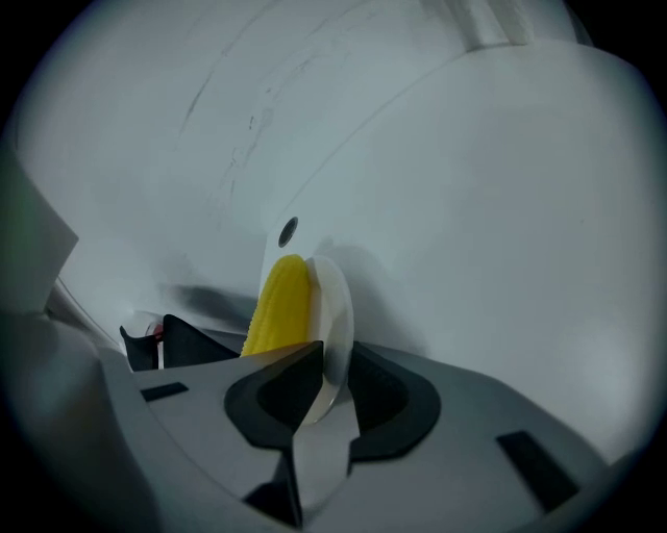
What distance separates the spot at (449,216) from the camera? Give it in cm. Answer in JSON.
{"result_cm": 9.1}
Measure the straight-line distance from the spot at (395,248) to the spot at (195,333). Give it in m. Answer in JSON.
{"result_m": 0.776}
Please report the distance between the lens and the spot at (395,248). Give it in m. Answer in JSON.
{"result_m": 0.116}
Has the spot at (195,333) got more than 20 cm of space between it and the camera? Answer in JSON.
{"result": true}
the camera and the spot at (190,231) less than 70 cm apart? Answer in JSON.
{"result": true}
